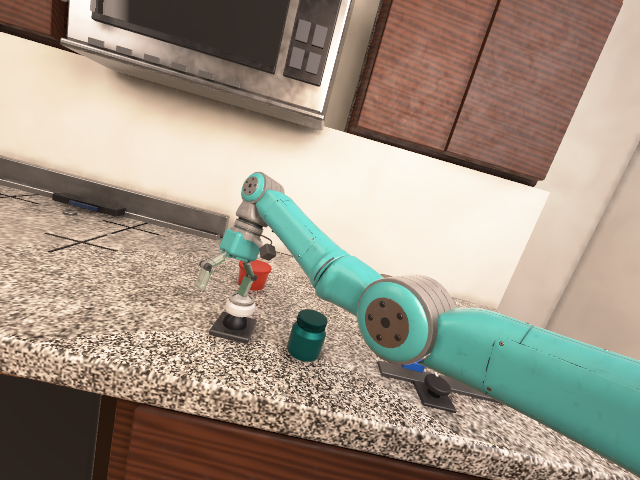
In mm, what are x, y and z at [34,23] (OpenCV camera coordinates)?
(-1085, -823, 1078)

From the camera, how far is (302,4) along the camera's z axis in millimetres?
893

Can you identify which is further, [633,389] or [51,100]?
[51,100]

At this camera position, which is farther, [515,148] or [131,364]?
[515,148]

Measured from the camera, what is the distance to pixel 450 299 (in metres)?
0.376

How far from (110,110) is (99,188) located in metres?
0.330

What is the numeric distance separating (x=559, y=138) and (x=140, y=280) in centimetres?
159.4

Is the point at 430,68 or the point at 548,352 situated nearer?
the point at 548,352

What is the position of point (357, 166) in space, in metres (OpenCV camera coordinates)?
(0.164, -0.322, 1.242)

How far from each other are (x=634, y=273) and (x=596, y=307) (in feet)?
0.849

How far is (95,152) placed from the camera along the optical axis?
1.226 meters

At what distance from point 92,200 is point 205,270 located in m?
0.997

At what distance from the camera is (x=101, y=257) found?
829mm

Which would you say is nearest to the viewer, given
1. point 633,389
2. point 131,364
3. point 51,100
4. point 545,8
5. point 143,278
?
point 633,389

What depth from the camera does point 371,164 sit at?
48.85 inches

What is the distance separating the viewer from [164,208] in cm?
124.3

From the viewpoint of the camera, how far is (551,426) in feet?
0.843

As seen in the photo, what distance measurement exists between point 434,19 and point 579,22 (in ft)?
1.746

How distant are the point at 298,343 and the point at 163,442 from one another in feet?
1.063

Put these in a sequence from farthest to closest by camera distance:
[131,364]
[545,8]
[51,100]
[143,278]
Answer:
[51,100] > [545,8] > [143,278] > [131,364]

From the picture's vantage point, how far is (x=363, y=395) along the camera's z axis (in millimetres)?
575

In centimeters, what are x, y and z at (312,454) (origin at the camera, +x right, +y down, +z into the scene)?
(-1.5, 43.4, 57.4)

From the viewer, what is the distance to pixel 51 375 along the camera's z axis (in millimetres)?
489
